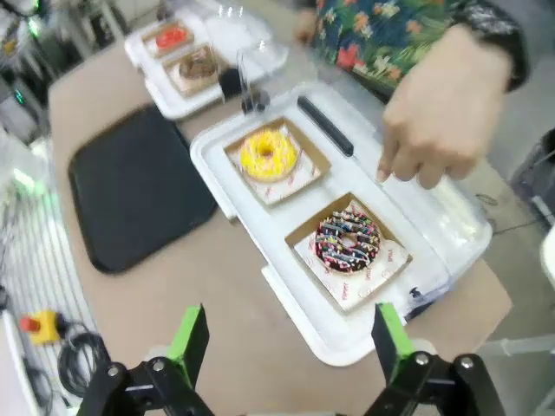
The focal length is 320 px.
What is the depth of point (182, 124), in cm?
60.1
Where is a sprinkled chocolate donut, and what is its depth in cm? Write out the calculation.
Location: (345, 259)
Edges: (315, 241), (379, 241)
Span in the image = 379 - 315 = 64 px
True span ≈ 8.4 cm
Distance from the camera = focal length · true span / span in the image = 320 · 8.4 / 64 = 42.0 cm
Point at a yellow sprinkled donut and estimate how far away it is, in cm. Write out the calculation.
Location: (269, 155)
Edges: (244, 168), (293, 144)
Span in the image = √((293 - 244)² + (168 - 144)²) = 55 px
True span ≈ 8.6 cm
Distance from the camera = focal length · true span / span in the image = 320 · 8.6 / 55 = 50.0 cm
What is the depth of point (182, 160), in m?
0.556
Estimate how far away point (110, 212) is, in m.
0.543
